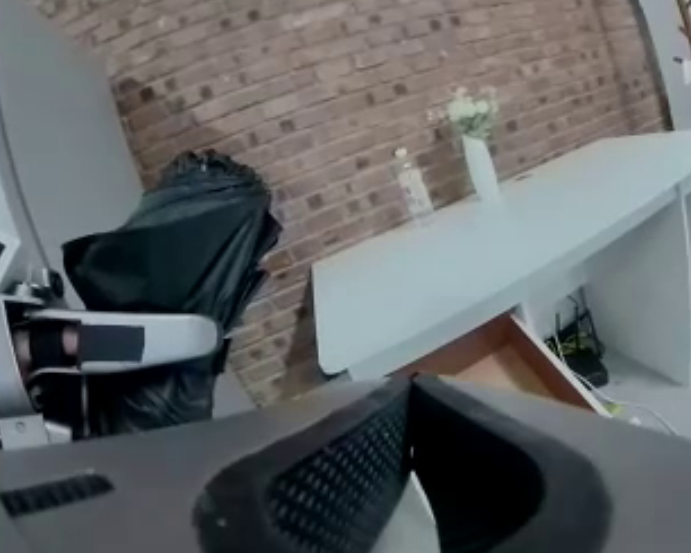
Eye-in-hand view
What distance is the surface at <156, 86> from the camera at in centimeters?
80.6 centimetres
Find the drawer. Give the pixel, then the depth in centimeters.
<500, 357>, 62.2 centimetres
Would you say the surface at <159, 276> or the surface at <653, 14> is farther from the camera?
the surface at <653, 14>
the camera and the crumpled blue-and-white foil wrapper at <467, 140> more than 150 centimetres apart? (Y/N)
no crumpled blue-and-white foil wrapper visible
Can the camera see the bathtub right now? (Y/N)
N
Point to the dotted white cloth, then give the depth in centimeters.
not in view
